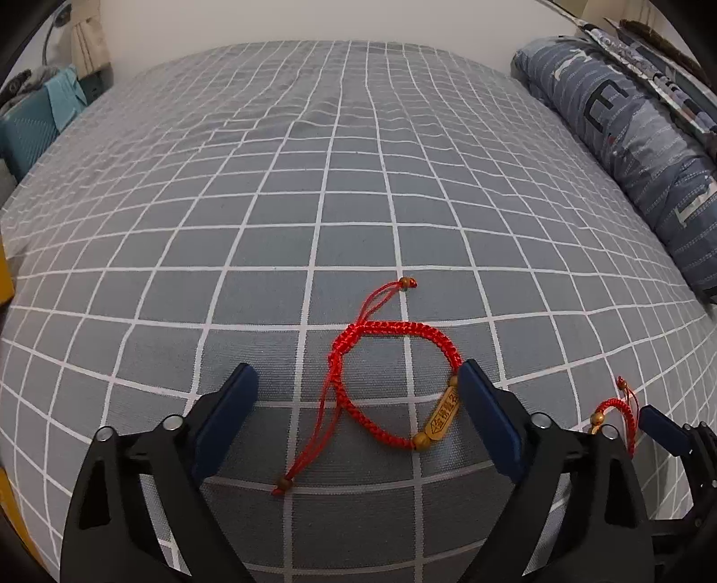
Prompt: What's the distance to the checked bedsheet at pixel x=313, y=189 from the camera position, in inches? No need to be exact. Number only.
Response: 8

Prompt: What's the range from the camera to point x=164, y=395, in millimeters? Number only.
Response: 97

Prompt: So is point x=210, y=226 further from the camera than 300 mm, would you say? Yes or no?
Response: no

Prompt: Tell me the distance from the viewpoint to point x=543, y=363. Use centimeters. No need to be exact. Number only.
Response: 12

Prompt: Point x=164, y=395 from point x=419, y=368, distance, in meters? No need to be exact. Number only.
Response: 0.12

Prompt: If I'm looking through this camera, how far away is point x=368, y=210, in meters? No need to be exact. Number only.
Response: 0.19

